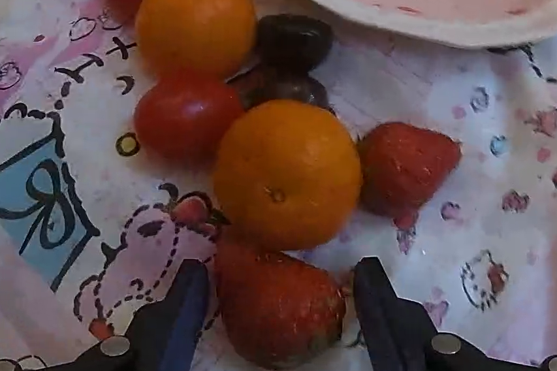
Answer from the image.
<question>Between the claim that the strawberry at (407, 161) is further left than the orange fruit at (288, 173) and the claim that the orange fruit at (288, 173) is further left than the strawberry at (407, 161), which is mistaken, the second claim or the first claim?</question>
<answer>the first claim</answer>
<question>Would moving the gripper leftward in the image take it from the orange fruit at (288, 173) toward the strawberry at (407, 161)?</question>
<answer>no</answer>
